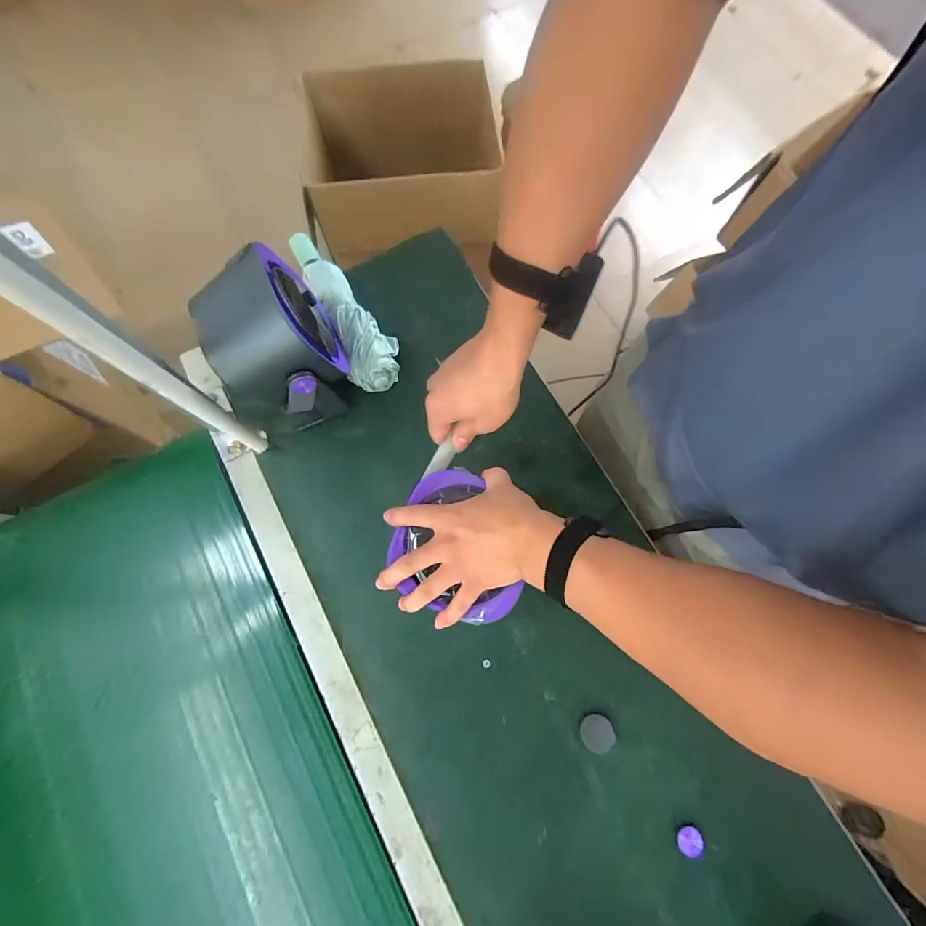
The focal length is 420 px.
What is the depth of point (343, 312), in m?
0.577
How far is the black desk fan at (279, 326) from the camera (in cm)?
51.6
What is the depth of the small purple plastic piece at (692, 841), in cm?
45.1
